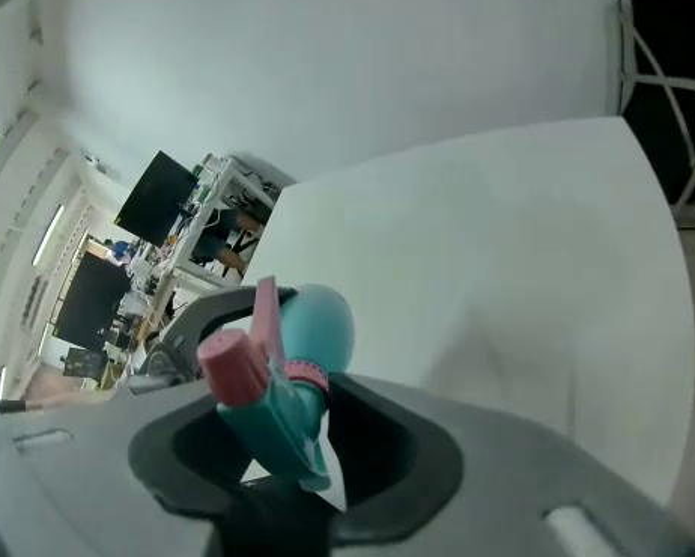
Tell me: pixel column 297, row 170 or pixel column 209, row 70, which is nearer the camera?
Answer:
Pixel column 209, row 70.
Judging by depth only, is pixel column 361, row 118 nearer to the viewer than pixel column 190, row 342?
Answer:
No.
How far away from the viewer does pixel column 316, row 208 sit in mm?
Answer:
496 millimeters.
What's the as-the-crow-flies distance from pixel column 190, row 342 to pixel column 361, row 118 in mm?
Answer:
1228 millimeters.
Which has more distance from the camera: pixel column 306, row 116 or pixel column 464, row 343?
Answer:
Pixel column 306, row 116.
